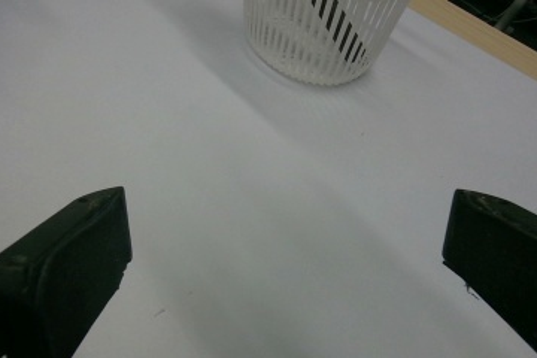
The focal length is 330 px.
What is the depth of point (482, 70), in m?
0.308
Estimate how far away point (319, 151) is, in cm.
24.4
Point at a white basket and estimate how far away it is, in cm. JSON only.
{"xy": [318, 39], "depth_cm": 23.8}
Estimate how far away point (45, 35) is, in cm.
28.7
